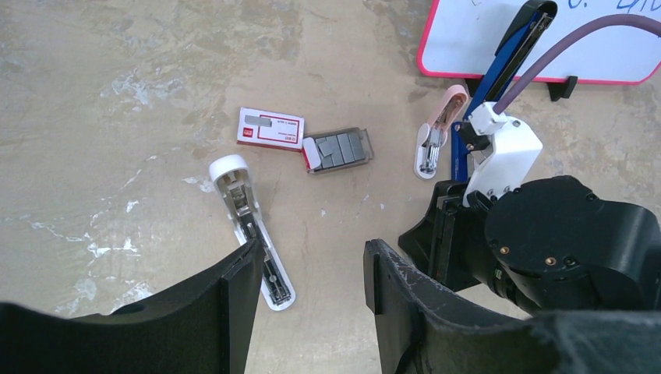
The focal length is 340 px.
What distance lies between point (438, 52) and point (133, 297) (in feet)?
1.337

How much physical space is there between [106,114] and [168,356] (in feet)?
1.142

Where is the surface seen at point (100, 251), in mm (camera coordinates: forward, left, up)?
(308, 218, -57)

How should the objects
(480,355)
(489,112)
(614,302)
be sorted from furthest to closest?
(489,112) → (614,302) → (480,355)

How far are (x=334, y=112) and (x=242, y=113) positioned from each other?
4.24 inches

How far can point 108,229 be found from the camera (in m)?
0.313

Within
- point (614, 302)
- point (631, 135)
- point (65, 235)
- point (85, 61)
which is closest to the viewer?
point (614, 302)

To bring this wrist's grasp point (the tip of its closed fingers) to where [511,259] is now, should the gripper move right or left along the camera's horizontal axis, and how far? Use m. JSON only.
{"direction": "right", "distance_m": 0.097}

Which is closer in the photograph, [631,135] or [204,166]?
[204,166]

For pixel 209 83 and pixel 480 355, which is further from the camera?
pixel 209 83

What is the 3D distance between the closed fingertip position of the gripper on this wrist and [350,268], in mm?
233

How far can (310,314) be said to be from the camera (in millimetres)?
352

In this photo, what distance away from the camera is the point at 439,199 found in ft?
0.903

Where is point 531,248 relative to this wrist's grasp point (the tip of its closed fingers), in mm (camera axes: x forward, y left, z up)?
(18, -106, -4)

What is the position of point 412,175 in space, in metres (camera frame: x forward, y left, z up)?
(0.410, -0.094, 0.018)

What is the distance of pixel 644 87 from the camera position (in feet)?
1.816

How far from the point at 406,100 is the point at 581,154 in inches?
11.42

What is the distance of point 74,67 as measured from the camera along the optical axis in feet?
1.070

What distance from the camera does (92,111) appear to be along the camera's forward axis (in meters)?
0.325

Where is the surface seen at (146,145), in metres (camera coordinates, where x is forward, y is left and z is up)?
(0.333, 0.190, 0.045)

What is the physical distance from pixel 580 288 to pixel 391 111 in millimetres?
297

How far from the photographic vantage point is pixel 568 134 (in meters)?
0.491

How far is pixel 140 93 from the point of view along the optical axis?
33.9cm

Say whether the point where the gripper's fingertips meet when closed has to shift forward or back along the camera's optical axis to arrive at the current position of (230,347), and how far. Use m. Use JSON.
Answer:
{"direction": "back", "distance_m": 0.051}

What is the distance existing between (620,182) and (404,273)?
1.901 ft

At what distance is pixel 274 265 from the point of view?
1.094 ft

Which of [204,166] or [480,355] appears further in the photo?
[204,166]
